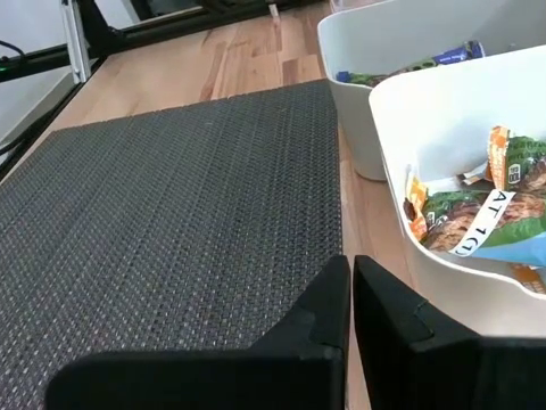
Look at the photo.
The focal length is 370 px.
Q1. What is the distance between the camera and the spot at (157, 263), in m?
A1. 0.273 m.

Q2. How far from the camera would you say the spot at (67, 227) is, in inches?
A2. 13.3 in.

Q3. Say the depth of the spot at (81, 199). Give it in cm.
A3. 36.4 cm.

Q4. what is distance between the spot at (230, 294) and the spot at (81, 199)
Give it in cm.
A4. 20.9 cm.

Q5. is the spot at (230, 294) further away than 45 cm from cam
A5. No.

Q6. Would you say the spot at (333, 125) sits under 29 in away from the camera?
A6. Yes.

